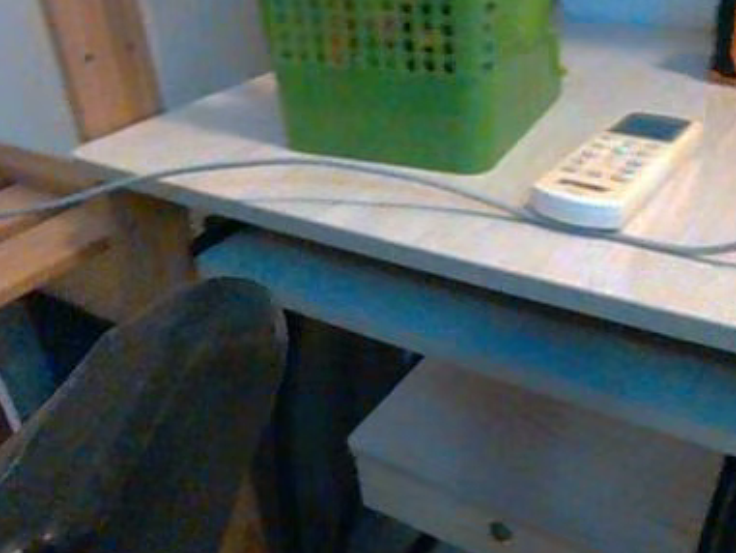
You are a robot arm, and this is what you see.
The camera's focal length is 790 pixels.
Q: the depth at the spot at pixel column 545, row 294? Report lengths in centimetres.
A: Roughly 33.6 centimetres
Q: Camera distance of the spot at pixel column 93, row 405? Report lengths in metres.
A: Roughly 0.071 metres
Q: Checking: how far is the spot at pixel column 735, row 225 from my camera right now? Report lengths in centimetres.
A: Roughly 35.4 centimetres
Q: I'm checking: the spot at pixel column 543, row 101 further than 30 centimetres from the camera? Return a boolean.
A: True
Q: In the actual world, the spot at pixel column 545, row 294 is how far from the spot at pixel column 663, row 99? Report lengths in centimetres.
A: Roughly 24.6 centimetres
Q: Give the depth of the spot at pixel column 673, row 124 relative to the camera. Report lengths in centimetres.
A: Roughly 42.4 centimetres
